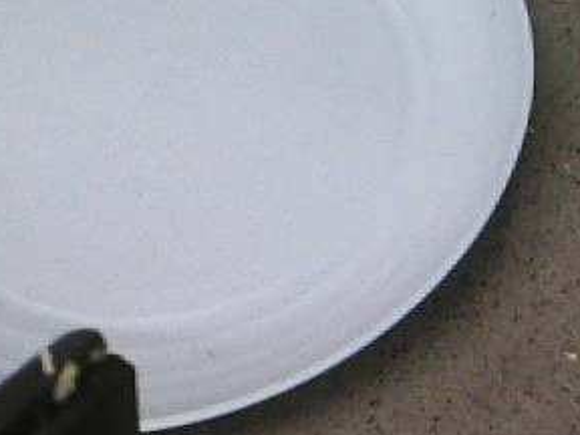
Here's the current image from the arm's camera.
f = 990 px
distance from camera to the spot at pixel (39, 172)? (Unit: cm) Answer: 31.9
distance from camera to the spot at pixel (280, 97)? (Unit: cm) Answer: 32.0
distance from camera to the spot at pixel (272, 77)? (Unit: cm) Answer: 32.4
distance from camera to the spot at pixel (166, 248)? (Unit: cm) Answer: 29.8
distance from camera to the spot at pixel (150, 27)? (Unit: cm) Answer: 34.2
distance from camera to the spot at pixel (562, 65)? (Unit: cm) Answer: 31.7
